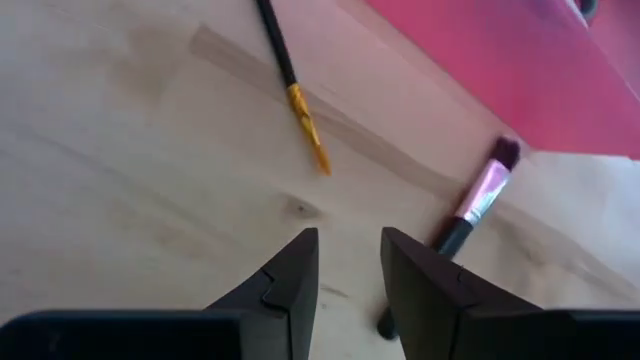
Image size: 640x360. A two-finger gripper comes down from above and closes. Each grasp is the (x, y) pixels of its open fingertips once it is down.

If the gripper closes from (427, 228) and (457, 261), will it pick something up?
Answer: Yes

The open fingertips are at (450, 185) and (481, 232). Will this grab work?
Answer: Yes

